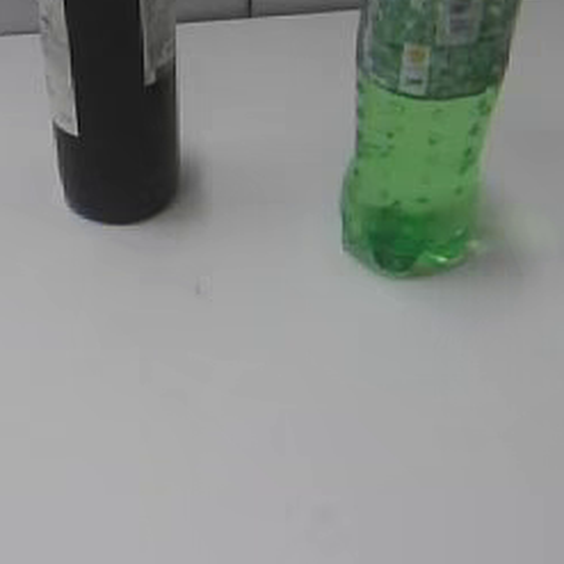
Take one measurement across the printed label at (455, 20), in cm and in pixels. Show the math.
True size ≈ 5.3 cm
Opposite edges: (363, 14), (511, 25)
Size in pixels = √((511 - 363)² + (25 - 14)²) = 148 px
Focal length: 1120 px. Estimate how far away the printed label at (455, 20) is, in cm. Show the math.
Distance from the camera = focal length · true size / size in pixels = 1120 · 5.3 / 148 = 40.1 cm
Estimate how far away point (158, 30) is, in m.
0.46
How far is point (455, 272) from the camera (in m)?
0.49
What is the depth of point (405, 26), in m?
0.41
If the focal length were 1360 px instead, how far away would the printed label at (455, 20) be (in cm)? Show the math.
Distance from the camera = focal length · true size / size in pixels = 1360 · 5.3 / 148 = 48.7 cm
